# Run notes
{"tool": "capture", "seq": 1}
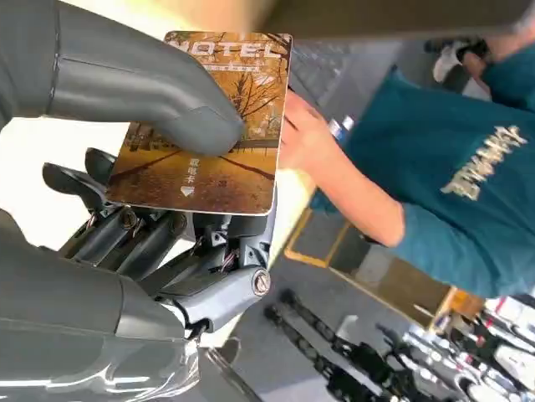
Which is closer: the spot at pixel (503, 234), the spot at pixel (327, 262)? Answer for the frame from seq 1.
the spot at pixel (503, 234)
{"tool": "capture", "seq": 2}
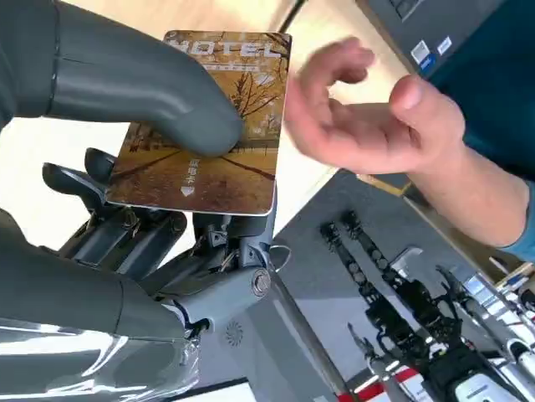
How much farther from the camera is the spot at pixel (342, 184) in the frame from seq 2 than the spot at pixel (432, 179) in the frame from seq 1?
129.4 cm
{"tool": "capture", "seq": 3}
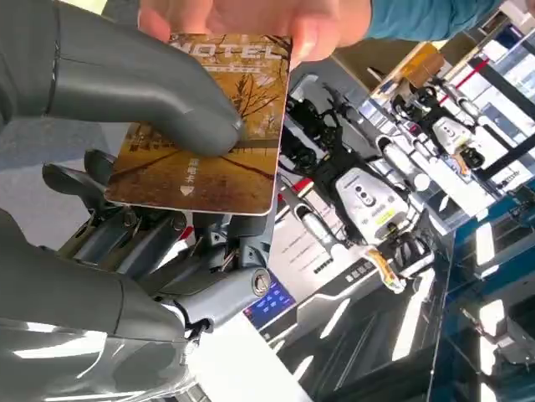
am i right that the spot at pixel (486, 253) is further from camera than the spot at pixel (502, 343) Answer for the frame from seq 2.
yep
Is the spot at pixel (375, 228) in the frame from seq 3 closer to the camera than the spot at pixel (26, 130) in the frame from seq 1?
nope
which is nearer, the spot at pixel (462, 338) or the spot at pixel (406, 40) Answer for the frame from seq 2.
the spot at pixel (406, 40)
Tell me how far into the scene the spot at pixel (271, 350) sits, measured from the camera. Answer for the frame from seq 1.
256.7 cm
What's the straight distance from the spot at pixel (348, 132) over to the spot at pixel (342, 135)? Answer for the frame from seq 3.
4.9 cm
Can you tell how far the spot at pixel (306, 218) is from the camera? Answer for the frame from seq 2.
213.9 cm
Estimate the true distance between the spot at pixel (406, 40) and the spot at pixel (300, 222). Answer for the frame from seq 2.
177.2 cm
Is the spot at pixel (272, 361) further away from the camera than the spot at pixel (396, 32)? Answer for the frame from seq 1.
yep
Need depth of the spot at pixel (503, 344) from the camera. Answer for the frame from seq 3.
177.6 cm
